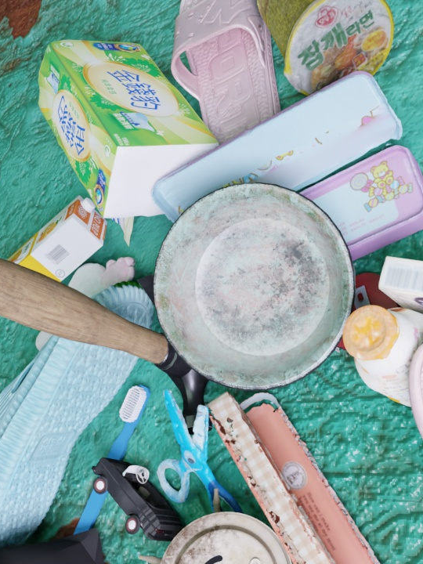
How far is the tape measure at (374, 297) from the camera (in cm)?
55.8
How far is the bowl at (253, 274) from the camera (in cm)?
56.0
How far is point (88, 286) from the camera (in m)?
0.677
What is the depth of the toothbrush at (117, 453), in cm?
63.6
